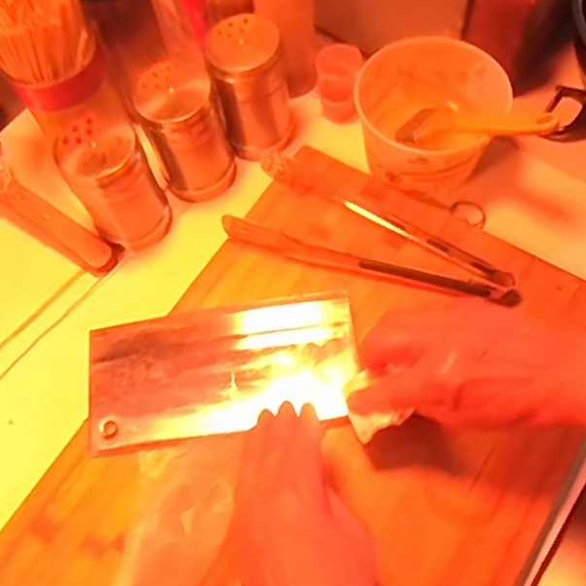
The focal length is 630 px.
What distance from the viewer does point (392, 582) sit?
404mm

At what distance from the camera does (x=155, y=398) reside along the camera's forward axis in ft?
1.533

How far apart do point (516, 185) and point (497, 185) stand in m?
0.015

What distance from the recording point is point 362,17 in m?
0.591

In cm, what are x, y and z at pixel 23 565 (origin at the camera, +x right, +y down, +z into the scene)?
(-18.0, 18.2, 42.1)

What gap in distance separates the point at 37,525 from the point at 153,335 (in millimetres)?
153

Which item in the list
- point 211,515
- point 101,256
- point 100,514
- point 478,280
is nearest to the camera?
point 211,515

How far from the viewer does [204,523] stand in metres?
0.392

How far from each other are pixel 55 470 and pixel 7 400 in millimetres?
79

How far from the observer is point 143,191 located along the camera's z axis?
1.666ft

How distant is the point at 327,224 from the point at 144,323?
0.544 ft

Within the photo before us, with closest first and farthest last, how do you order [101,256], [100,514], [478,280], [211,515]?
1. [211,515]
2. [100,514]
3. [478,280]
4. [101,256]

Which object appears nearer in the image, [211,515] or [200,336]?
[211,515]

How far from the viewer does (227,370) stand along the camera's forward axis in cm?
47.5

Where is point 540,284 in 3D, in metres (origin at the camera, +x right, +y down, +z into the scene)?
(0.190, -0.007, 0.483)

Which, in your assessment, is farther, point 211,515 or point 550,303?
point 550,303

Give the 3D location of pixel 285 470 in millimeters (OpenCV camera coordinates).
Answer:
(-4, 95, 337)

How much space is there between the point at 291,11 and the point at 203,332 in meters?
0.272

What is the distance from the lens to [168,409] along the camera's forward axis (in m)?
0.464

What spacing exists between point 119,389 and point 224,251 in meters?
0.137

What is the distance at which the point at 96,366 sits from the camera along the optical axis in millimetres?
477

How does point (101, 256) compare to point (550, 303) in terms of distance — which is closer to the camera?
point (550, 303)

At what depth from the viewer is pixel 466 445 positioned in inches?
17.70
